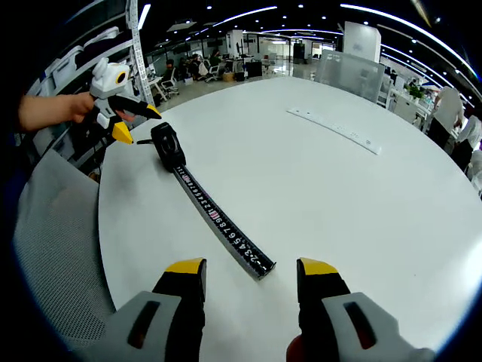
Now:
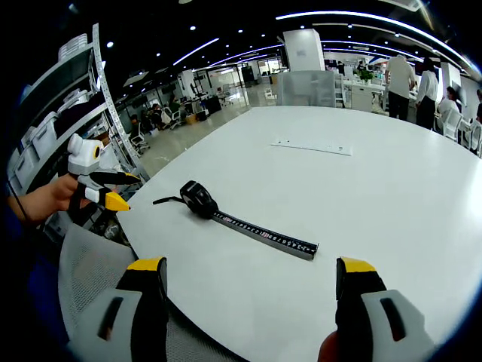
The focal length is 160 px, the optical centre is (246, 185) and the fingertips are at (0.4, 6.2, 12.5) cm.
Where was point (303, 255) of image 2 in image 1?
[249, 269]
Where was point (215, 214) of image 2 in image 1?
[178, 168]
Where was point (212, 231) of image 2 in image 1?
[167, 186]
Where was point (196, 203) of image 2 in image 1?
[161, 148]
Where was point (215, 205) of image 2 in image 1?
[181, 157]
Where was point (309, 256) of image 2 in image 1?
[256, 275]
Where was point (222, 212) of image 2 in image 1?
[186, 169]
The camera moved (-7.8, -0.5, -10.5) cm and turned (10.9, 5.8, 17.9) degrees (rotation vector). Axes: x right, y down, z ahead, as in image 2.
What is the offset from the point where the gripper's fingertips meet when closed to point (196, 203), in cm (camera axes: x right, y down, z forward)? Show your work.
Same point in image 1: (161, 148)
Lens distortion: too large to triangulate
Estimated depth: about 35.9 cm
Right of the camera: about -11.6 cm
Down from the camera: about 4.2 cm
Offset = (right, down, depth) - fingertips = (-11.6, 4.2, 35.9) - (0.4, 6.2, 12.5) = (-12.0, -2.0, 23.4) cm
Between the fingers? no
